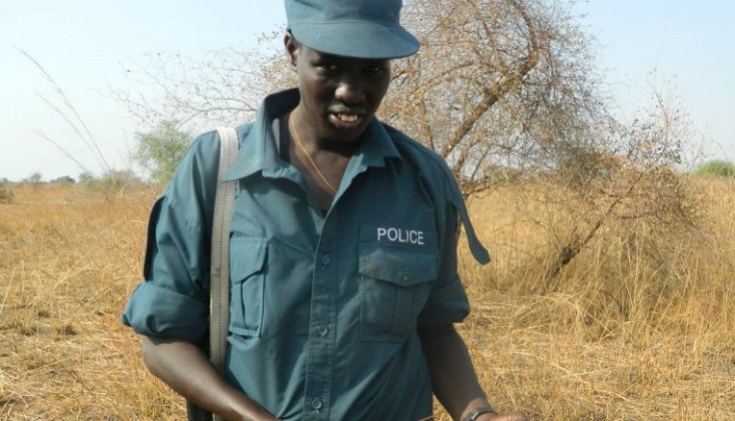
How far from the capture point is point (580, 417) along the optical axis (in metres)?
3.53

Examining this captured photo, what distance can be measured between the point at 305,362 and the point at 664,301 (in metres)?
4.29

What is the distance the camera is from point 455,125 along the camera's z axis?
581 cm

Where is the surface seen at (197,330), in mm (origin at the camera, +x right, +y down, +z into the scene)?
(-305, 216, 1494)

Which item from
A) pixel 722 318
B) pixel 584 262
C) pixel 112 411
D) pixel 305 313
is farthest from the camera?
pixel 584 262

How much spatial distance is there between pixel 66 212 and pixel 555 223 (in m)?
7.56

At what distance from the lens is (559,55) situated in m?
5.96

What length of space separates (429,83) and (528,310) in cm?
168

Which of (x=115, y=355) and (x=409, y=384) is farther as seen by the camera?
(x=115, y=355)

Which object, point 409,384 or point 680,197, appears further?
point 680,197

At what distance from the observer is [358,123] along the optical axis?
1530mm

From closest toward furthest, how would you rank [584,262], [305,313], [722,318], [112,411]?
[305,313] → [112,411] → [722,318] → [584,262]

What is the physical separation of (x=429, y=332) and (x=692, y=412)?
2.16 m

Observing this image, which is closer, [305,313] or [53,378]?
[305,313]

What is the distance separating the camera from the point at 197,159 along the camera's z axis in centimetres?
148

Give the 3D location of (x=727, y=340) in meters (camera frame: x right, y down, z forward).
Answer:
(2.00, 0.73, 4.64)

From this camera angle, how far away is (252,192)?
1.48 m

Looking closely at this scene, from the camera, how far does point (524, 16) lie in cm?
580

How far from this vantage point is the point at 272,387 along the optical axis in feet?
4.73

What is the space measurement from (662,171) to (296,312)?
478 centimetres

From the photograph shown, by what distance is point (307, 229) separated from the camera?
1457mm

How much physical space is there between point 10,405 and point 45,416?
0.70 ft

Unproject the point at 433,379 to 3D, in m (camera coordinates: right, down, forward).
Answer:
(0.14, 0.34, 1.70)
